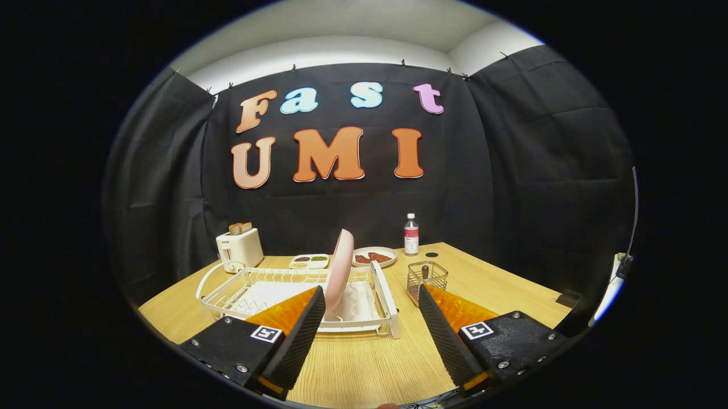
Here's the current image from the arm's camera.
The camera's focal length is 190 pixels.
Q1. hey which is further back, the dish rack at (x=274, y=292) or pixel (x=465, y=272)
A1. pixel (x=465, y=272)

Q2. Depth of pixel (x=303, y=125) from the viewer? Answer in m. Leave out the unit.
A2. 0.805

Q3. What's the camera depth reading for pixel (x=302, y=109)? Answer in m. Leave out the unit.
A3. 0.795

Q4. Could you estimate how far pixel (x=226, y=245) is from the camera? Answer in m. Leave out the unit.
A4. 0.481

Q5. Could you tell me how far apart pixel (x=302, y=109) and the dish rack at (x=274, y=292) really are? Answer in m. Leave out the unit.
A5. 0.953

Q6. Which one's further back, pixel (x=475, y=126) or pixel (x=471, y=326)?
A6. pixel (x=475, y=126)

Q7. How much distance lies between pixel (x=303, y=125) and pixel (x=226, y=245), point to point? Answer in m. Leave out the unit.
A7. 0.724

